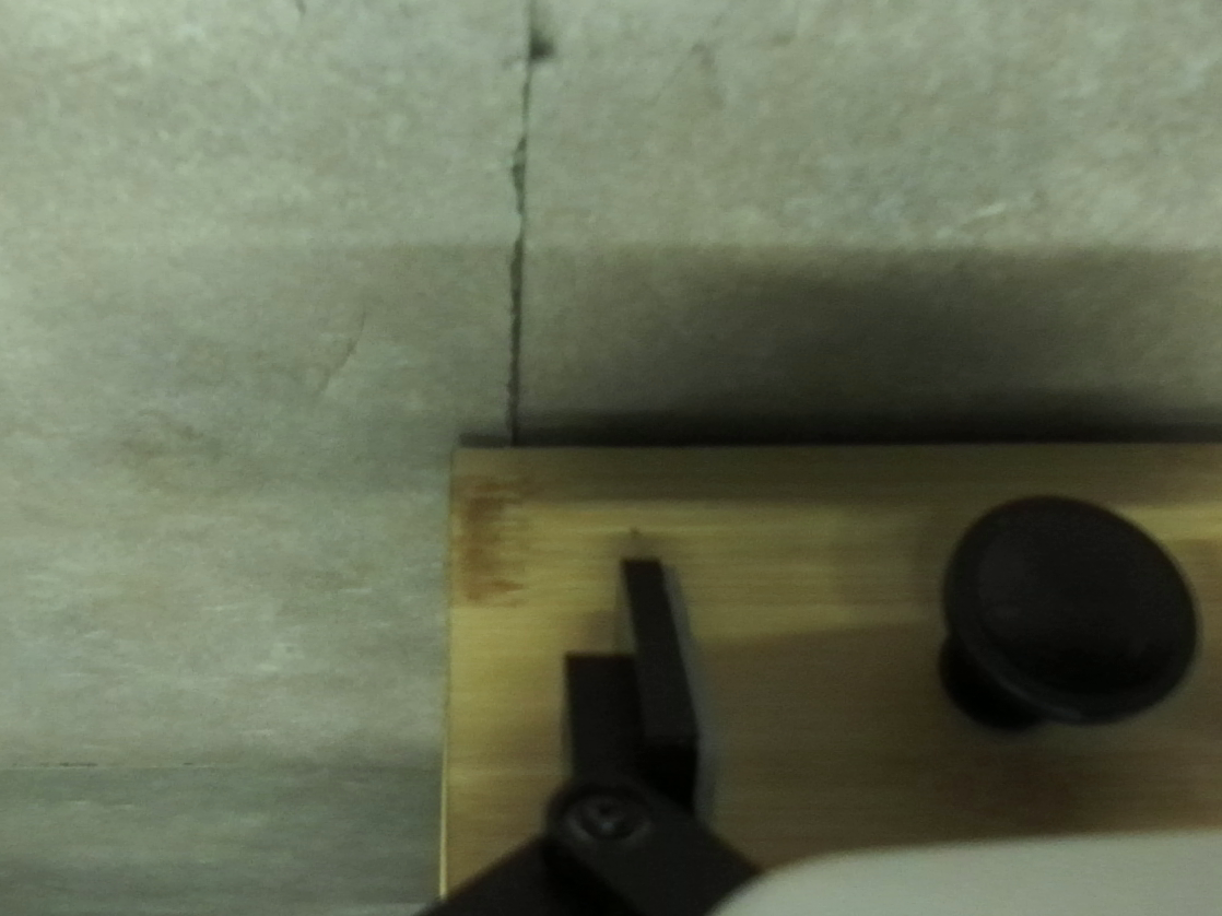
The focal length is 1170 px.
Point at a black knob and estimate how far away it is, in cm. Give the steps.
Position in the image: (1071, 611)
Edge pixels: (943, 613), (1197, 613)
Apparent size = 1197 - 943 = 254 px
Real size ~ 3.2 cm
Distance from the camera = focal length * real size / apparent size = 1170 * 3.2 / 254 = 14.7 cm
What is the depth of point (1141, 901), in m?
0.076
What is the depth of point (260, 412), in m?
0.183
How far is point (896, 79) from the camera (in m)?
0.126
